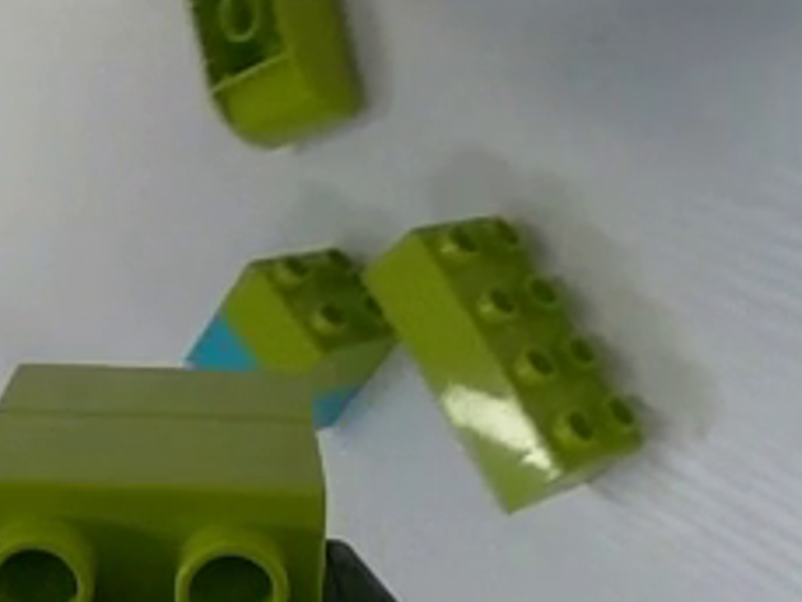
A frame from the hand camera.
Claim one: the lime green lego at (541,418) sits left of the lime green brick at (145,519). Claim two: the lime green lego at (541,418) sits right of the lime green brick at (145,519). Which claim is true, the second claim or the first claim?
Options: the second claim | the first claim
Answer: the second claim
Measured horizontally, which is nearer the left border of the photo: the lime green brick at (145,519) or the lime green lego at (541,418)?
Options: the lime green lego | the lime green brick
Answer: the lime green brick
Does reaching the lime green brick at (145,519) with the camera take a longer move than reaching the lime green lego at (541,418)?
Options: no | yes
Answer: no
